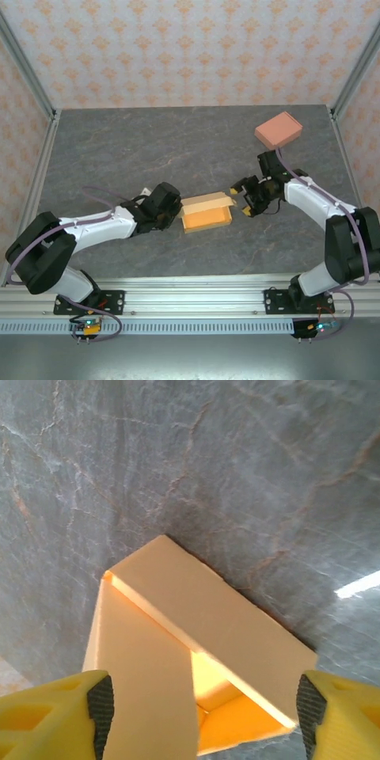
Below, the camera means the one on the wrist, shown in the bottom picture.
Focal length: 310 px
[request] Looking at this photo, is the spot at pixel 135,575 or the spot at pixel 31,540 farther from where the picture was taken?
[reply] The more distant is the spot at pixel 31,540.
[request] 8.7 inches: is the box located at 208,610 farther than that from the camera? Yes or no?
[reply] No
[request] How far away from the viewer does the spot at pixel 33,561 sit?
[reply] It's about 10.9 inches away.
